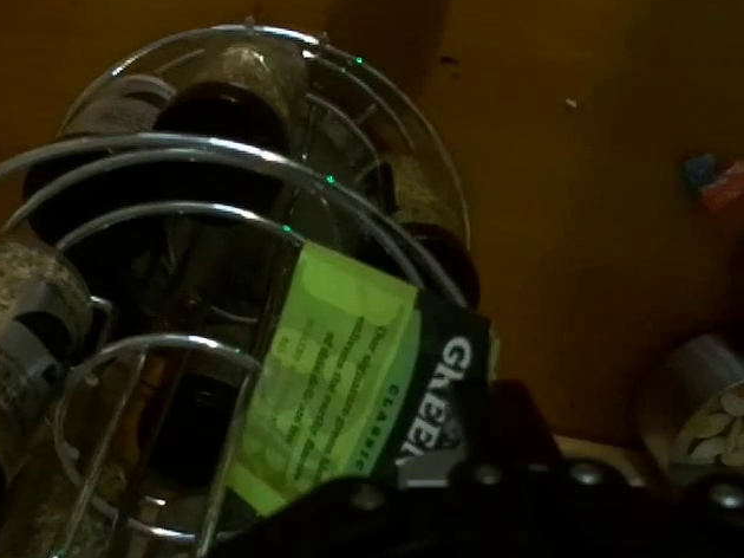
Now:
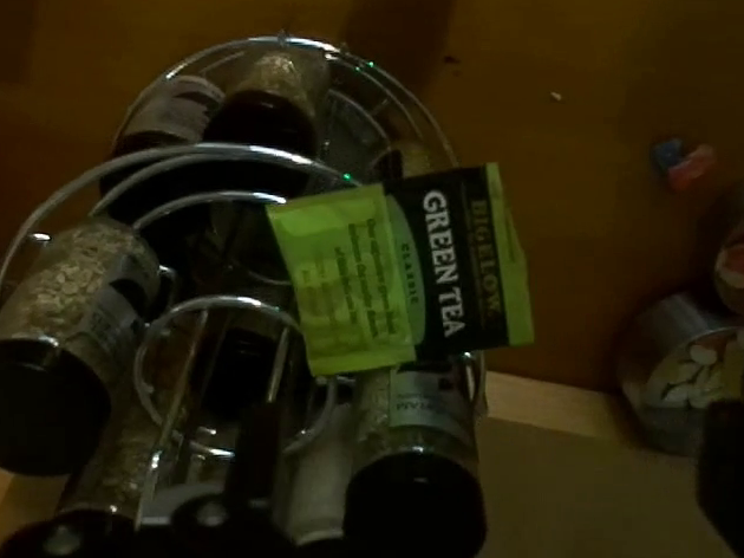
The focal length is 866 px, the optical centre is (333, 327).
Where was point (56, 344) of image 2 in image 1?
out of view
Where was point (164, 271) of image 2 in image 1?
[97, 302]
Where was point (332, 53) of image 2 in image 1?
[310, 48]
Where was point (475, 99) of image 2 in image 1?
[477, 107]
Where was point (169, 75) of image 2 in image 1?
[116, 70]
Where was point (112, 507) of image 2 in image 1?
out of view
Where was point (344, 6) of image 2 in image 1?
out of view
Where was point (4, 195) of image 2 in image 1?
out of view
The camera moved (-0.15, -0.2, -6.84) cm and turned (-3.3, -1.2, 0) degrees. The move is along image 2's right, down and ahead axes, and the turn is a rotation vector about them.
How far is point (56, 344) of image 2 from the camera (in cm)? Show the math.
Match in image 1: out of view, so can't triangulate
Estimated depth ≈ 25.0 cm
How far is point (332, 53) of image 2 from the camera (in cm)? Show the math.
Match in image 1: (310, 48)
Lens distortion: small
Without the rotation = (310, 48) rotated by (3.3, 1.2, 0) degrees = (328, -8)
Parallax in y = -8 - 53 = -61 px
Pixels from centre = -8 - 327 = -335 px
Depth = (focal length * move down - pixels from centre * move ahead) / parallax = (866 * (-0.2) - (-335) * (-6.84)) / (-61) = (-173.2 - 2291.4) / (-61) = -2464.6 / (-61) = 40.4 cm
